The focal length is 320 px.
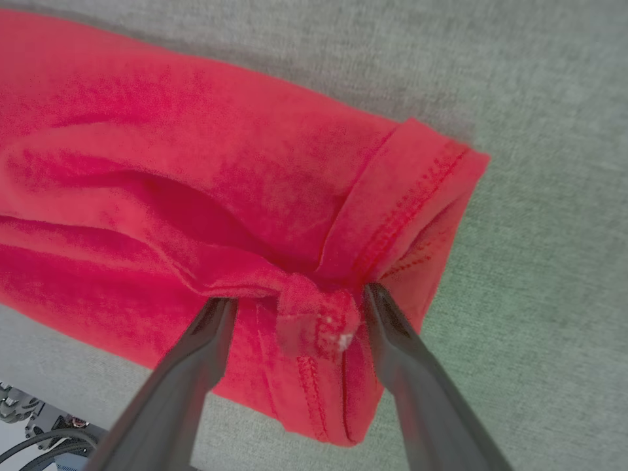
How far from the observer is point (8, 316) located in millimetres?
151

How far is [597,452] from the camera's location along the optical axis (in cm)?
11.5

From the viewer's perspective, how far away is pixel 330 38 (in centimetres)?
9.1

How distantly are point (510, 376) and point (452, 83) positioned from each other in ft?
0.321

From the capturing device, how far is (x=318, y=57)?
93 mm

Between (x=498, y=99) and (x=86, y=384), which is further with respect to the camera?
(x=86, y=384)

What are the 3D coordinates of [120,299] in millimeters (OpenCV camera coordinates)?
(-72, 24, 116)

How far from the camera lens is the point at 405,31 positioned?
89 mm

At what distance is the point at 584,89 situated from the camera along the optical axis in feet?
0.288

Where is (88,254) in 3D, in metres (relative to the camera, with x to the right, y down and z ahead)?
(-0.083, 0.007, 0.114)

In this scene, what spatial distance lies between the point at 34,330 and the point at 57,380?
3.3cm

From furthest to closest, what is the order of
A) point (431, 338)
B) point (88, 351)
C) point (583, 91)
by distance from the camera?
point (88, 351)
point (431, 338)
point (583, 91)

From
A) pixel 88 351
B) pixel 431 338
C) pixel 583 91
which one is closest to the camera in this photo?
pixel 583 91

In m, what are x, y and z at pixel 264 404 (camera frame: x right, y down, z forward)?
(-0.018, 0.060, 0.113)

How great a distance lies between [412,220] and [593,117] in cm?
5.9

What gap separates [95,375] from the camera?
0.500 feet

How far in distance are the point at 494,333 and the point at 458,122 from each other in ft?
0.227

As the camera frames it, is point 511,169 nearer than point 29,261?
Yes

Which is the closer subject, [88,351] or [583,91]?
[583,91]

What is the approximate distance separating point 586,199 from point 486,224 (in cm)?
2.8

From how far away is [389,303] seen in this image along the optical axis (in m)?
0.087

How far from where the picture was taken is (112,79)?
0.091m

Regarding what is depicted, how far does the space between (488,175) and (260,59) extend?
0.248 feet
